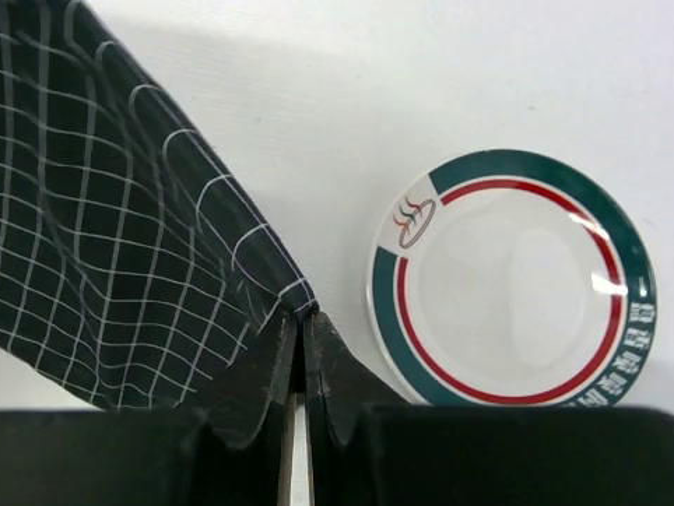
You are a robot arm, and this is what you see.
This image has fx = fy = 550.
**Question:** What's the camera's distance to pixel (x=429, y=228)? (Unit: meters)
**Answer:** Around 0.406 m

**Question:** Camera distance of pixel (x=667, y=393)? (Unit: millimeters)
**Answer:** Around 396 mm

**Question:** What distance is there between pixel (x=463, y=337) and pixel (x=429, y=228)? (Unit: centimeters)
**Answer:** Around 8.1 cm

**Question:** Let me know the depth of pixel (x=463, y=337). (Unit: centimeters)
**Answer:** Around 39.3 cm

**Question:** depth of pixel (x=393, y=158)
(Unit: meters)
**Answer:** Around 0.414 m

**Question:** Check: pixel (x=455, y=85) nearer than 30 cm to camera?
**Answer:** No

